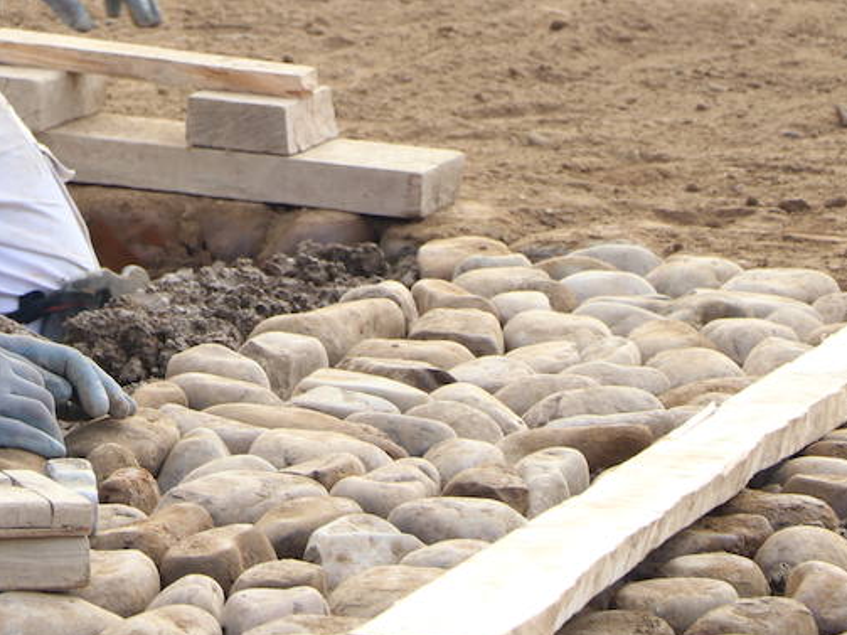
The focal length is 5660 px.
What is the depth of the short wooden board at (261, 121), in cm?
989.8
